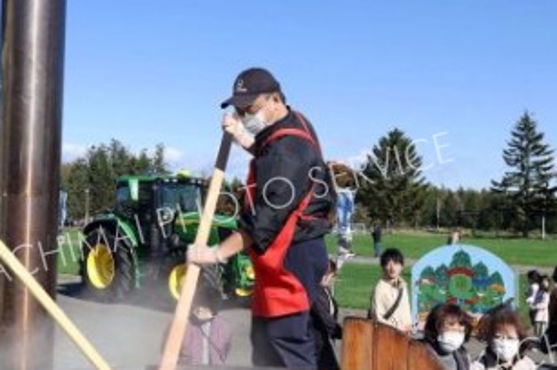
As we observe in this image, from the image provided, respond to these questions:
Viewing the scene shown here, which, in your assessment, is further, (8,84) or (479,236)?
(479,236)

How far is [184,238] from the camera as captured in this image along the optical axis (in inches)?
565

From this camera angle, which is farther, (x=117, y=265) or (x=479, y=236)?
(x=479, y=236)

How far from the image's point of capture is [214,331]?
5967mm

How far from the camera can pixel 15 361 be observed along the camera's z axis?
10.1 feet

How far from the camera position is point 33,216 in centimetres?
314

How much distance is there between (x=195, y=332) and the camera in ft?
19.3

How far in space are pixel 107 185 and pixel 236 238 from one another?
49.2m

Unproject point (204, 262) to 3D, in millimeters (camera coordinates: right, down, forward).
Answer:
(-319, 330, 3215)

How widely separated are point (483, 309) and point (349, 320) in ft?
19.5

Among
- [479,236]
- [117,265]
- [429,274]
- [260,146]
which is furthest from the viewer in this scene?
[479,236]

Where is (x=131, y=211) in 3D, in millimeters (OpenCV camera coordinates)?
(-3047, 545, 15517)

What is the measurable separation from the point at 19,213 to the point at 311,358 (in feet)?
5.42

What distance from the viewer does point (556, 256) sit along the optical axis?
31487 millimetres

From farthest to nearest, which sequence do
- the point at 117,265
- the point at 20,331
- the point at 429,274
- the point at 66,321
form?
the point at 117,265 → the point at 429,274 → the point at 20,331 → the point at 66,321

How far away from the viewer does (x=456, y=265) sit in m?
9.80

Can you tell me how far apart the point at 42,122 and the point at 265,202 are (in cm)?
106

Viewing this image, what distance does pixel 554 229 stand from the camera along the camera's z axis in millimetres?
57600

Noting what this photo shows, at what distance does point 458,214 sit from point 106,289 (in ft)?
136

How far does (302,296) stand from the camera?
3774mm

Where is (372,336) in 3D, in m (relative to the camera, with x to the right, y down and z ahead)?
(0.49, 0.79, 3.95)

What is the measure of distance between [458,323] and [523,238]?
50365 millimetres

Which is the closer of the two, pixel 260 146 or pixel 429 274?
pixel 260 146
